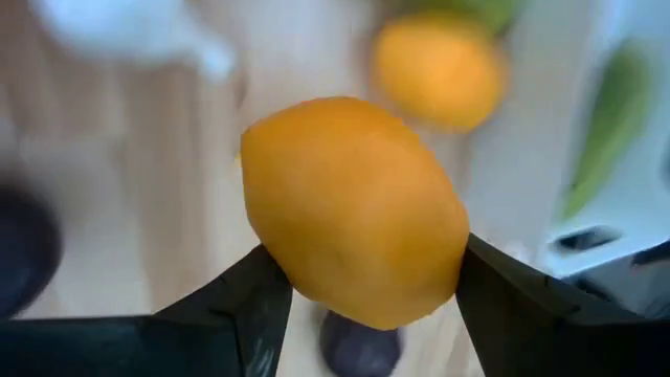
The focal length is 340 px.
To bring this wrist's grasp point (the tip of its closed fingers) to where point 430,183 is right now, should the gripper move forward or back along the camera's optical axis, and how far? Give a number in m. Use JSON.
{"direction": "back", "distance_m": 0.027}

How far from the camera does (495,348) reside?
0.078 metres

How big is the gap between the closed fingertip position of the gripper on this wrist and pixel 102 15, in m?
0.122

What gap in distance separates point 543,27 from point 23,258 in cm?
26.3

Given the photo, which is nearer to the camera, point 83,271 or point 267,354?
point 267,354

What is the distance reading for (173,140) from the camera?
18.2 cm

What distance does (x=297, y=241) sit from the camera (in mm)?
80

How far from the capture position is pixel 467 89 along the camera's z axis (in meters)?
0.177

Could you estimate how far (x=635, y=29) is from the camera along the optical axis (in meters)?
0.241

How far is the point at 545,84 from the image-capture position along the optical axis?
175 mm

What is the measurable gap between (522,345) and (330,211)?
49 millimetres

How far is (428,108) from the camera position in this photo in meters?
0.182

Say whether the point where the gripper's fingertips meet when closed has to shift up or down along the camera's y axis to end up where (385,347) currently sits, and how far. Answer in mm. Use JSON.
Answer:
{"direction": "down", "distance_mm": 90}

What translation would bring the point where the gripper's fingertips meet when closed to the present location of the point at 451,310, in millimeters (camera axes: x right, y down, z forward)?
(99, 98, 220)

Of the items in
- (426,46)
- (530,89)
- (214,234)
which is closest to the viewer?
(426,46)

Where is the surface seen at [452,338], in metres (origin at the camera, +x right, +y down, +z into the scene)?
(0.117, 0.153, 0.350)

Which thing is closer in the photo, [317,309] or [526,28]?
[526,28]

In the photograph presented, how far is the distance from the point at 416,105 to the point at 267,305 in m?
0.139

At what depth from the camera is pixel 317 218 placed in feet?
0.253

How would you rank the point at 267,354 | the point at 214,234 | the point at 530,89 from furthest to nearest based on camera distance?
the point at 214,234 → the point at 530,89 → the point at 267,354

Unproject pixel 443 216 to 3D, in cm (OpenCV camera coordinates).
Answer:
(2.6, 0.6, 8.3)

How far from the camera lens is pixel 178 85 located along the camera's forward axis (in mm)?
173

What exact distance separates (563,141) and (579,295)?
0.438 ft

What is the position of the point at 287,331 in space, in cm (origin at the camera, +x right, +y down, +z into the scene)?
(-4.2, 11.1, 26.6)

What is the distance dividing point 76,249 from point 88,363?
7.62 inches

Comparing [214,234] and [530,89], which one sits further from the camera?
[214,234]

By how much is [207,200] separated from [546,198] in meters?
0.194
